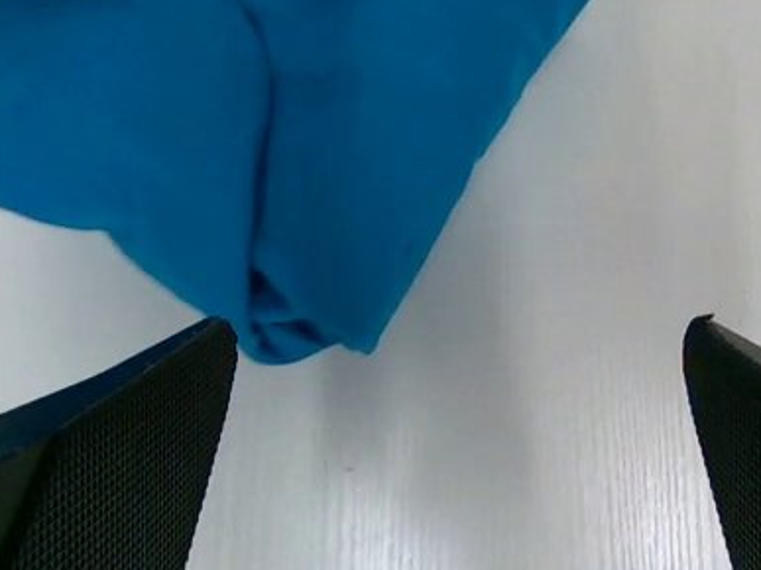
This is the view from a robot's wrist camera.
- estimated depth of the blue cloth at (321, 14) (centimetres): 25.9
- the blue cloth at (321, 14) left/right from fingers (centimetres; count right as positive): -4.7
